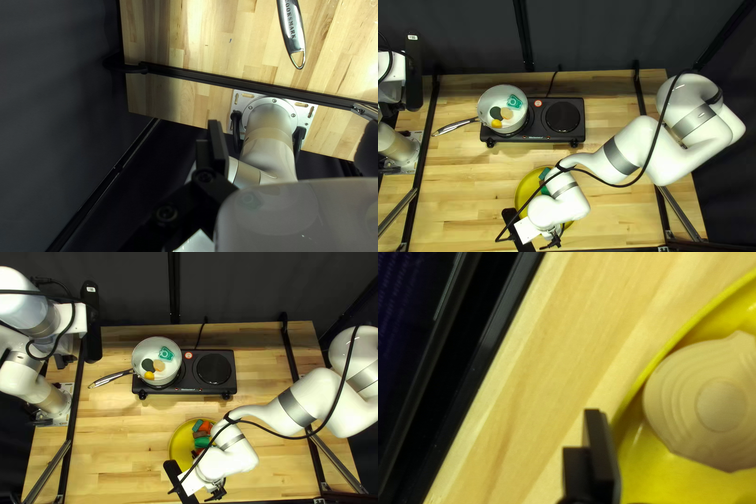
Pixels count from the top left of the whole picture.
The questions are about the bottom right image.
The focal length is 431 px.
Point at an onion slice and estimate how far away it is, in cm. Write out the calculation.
Position in the image: (720, 404)
Endpoints: (685, 346), (750, 468)
Size in pixels = sqrt((750 - 685)**2 + (468 - 346)**2) = 138 px
Real size ~ 5.5 cm
Distance from the camera = focal length * real size / size in pixels = 431 * 5.5 / 138 = 17.2 cm
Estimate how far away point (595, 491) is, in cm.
10.8
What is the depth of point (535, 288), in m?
0.17
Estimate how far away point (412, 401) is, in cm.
17.0
